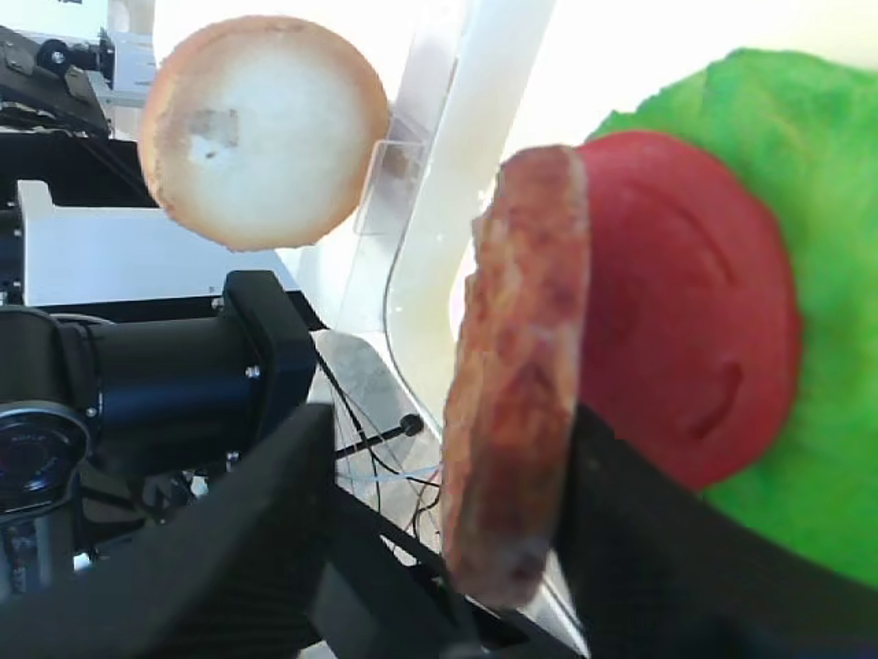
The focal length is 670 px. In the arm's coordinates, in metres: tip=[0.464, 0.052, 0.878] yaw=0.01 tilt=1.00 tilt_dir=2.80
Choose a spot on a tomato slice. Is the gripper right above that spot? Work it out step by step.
Tomato slice: pixel (687, 308)
Going straight down, the gripper lands at: (637, 408)
Gap right in the picture ≈ 0.012 m
Gap up in the picture ≈ 0.024 m
Picture right, in the arm's axes = (cos(yaw), sin(yaw)) = (cos(0.01), sin(0.01)) = (1.000, 0.010)
Picture up, in the arm's axes = (-sin(yaw), cos(yaw)) = (-0.010, 1.000)
Move = gap right · picture right + gap up · picture up = 0.012 · (1.000, 0.010) + 0.024 · (-0.010, 1.000) = (0.012, 0.024) m
Target = tip + move = (0.464, 0.052) + (0.012, 0.024) = (0.476, 0.076) m
Distance to move = √(0.012² + 0.024²) = 0.027 m
Lined up (within 0.02 m)? 0.027 ≥ 0.02, so no
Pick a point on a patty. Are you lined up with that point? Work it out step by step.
Patty: pixel (513, 371)
Going straight down, the gripper lands at: (637, 408)
Gap right in the picture ≈ 0.021 m (as if seen from straight overhead; perspective puts the point's pixel left of the landing spot)
Gap up in the picture ≈ 0.017 m
Picture right, in the arm's axes = (cos(yaw), sin(yaw)) = (cos(0.01), sin(0.01)) = (1.000, 0.010)
Picture up, in the arm's axes = (-sin(yaw), cos(yaw)) = (-0.010, 1.000)
Move = gap right · picture right + gap up · picture up = 0.021 · (1.000, 0.010) + 0.017 · (-0.010, 1.000) = (0.021, 0.017) m
Target = tip + move = (0.464, 0.052) + (0.021, 0.017) = (0.485, 0.069) m
Distance to move = √(0.021² + 0.017²) = 0.027 m
Lined up (within 0.02 m)? 0.027 ≥ 0.02, so no
